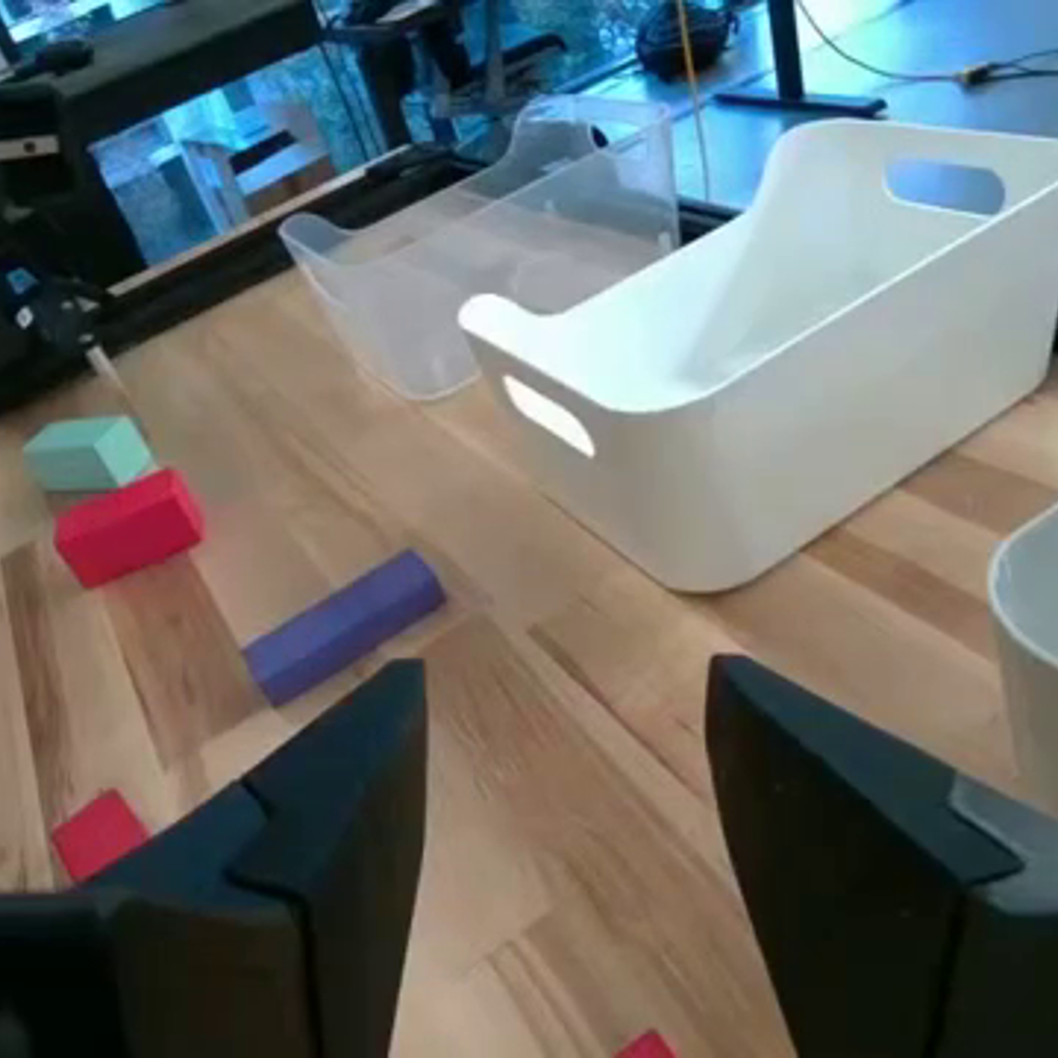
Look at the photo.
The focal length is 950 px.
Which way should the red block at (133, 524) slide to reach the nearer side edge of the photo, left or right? Left.
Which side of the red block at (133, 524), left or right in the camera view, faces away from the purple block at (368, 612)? Left.
